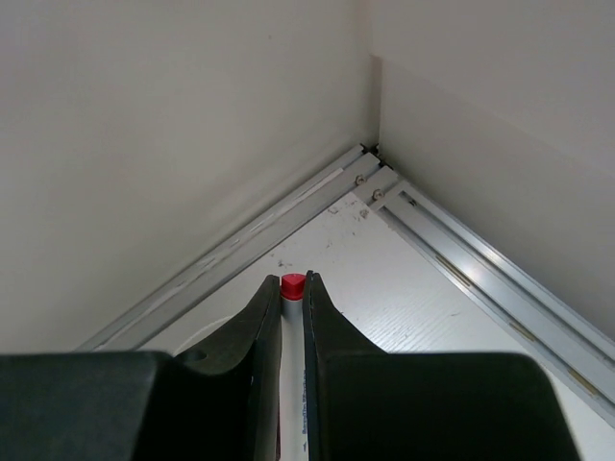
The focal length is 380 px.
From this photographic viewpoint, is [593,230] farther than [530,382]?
Yes

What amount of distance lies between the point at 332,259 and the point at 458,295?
0.396ft

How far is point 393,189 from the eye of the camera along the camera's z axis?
1.407 ft

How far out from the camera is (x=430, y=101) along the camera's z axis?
33.3 cm

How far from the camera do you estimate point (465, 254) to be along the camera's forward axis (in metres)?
0.38

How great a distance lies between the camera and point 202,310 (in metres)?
0.37

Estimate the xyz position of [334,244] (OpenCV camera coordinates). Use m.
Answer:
(0.026, 0.011, 0.387)

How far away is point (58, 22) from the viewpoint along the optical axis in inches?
7.55

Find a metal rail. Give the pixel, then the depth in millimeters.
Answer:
(481, 265), 367 millimeters

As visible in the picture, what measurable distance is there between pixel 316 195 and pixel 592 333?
289mm

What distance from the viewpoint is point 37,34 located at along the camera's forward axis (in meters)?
0.19

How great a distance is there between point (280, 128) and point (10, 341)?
298mm

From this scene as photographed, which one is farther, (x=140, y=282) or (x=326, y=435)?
(x=140, y=282)

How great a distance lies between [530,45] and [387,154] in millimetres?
242

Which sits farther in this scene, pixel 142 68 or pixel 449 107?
pixel 449 107

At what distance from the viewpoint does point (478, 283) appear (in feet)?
1.17

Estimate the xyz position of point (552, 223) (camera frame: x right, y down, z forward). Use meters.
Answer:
(0.194, -0.008, 0.301)

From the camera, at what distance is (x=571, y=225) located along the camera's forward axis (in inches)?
11.27
